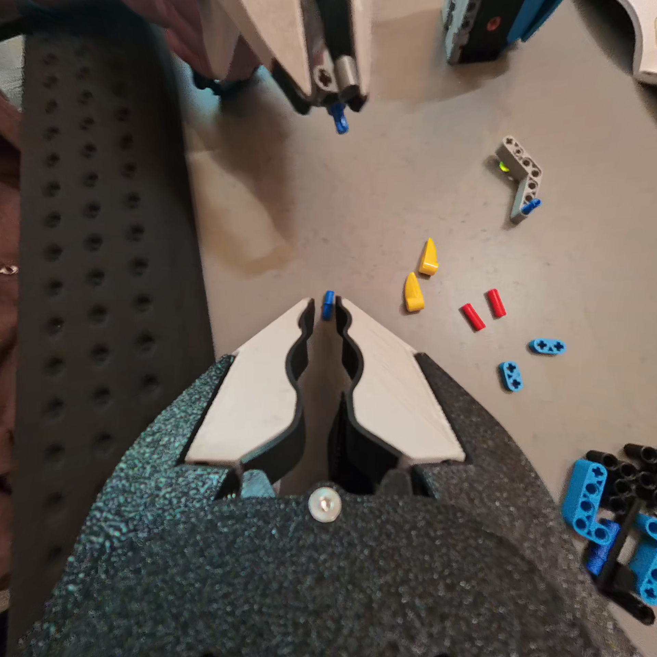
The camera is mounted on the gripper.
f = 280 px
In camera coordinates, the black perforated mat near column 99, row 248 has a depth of 15.3 cm.
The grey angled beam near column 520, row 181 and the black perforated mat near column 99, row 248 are 24.5 cm apart.
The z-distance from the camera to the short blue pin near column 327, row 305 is 15.6 cm.
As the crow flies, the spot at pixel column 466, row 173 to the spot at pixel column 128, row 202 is 20.3 cm.
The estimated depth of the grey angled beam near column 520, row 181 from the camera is 16.3 cm.
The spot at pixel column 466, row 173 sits 17.1 cm from the camera.
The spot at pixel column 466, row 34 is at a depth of 17.3 cm.
